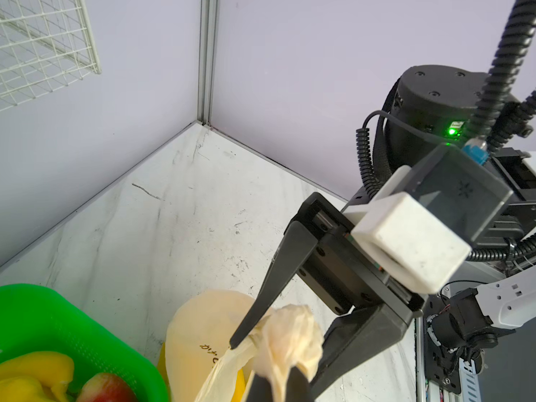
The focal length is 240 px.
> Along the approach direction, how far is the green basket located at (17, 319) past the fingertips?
15.6 centimetres
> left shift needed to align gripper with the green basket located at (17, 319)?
Yes
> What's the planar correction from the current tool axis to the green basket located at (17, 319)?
32.4 centimetres left, 15.7 centimetres down
